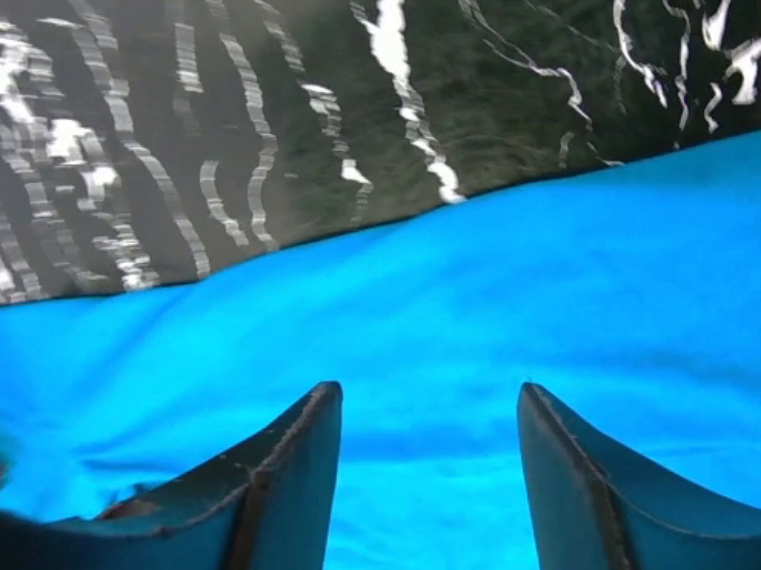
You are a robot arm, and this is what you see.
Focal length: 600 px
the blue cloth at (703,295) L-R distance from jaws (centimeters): right by 9.2
